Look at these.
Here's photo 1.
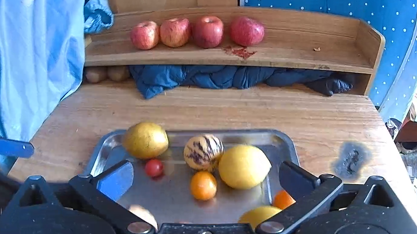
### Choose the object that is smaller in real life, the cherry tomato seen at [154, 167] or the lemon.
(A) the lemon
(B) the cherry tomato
B

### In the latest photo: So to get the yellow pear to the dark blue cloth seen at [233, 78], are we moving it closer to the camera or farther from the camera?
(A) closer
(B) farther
B

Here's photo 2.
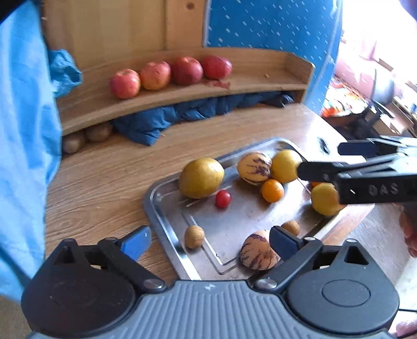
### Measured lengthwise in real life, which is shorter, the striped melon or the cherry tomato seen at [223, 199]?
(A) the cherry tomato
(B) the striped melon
A

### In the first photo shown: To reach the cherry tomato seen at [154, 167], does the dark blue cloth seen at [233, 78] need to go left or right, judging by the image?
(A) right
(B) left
B

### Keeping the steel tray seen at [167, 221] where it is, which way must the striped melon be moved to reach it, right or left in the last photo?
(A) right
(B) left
B

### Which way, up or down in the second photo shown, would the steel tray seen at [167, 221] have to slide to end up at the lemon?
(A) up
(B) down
A

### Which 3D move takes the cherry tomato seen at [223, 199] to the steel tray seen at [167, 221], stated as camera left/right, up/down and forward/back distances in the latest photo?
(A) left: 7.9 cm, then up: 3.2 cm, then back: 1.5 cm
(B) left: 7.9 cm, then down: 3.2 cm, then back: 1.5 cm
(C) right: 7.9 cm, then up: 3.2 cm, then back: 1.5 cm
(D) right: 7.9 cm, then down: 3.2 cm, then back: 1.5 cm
B

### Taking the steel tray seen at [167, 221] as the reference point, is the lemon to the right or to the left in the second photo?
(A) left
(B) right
B

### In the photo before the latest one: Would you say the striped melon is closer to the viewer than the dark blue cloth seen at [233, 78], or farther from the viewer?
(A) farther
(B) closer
B

